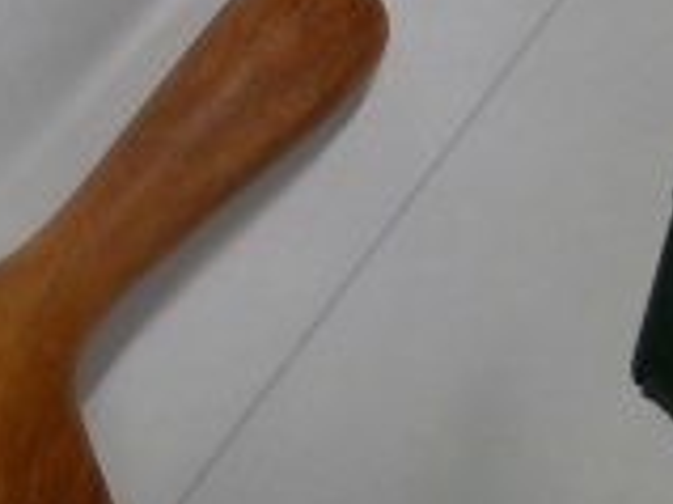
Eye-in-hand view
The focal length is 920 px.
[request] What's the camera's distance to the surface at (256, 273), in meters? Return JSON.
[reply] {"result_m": 0.178}
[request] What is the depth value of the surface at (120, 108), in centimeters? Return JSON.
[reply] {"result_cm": 17.8}
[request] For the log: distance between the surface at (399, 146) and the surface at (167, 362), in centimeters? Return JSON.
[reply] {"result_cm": 6.7}
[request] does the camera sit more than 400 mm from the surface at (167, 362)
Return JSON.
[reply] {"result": false}
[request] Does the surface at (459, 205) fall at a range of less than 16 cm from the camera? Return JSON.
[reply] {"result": false}
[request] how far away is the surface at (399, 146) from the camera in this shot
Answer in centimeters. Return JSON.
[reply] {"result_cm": 19.7}
